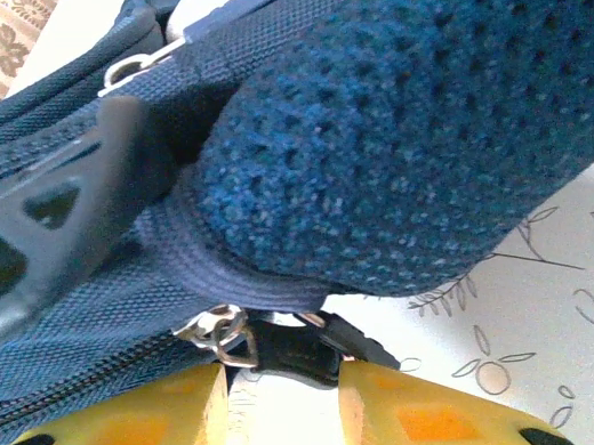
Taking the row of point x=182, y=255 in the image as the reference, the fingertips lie below it.
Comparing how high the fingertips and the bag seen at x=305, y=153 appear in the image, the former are lower.
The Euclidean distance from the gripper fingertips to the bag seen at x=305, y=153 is 5.9 centimetres.
